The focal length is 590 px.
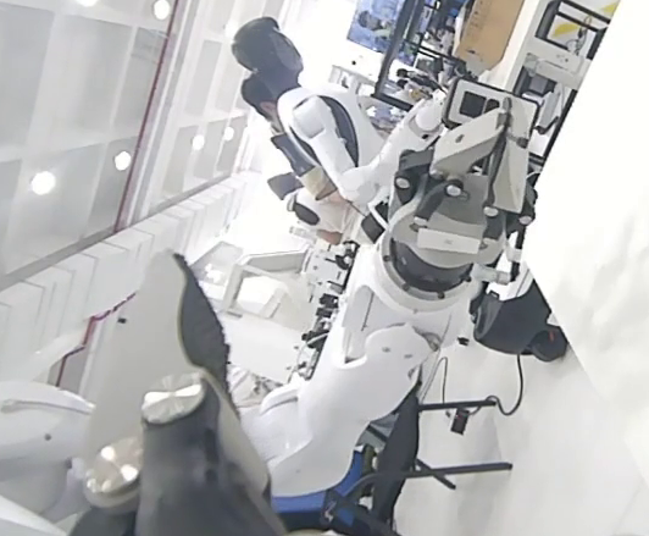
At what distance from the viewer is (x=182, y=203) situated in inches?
236.45

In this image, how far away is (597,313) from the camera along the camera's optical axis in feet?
1.333

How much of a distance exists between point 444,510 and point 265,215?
11.503 feet

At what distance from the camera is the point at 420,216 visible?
311 millimetres

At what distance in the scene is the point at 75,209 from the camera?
5418 millimetres

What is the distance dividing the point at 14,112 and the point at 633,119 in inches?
188.49

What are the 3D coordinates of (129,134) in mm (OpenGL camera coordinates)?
(-1637, 1256, -5615)

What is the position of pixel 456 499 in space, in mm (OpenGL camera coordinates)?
(777, -1282, -3074)

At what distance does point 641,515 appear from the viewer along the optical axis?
1.425 meters

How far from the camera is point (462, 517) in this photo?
2884 mm

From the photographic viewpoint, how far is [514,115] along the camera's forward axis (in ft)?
0.841

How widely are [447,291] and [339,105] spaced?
1.737 metres

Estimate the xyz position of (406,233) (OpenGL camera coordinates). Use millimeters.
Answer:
(55, 22, -334)

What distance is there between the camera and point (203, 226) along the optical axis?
5.902 metres

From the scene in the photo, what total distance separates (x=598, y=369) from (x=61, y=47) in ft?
16.496

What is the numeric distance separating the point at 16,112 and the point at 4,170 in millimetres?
421

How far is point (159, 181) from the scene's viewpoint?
5864 millimetres

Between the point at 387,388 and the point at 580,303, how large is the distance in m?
0.183
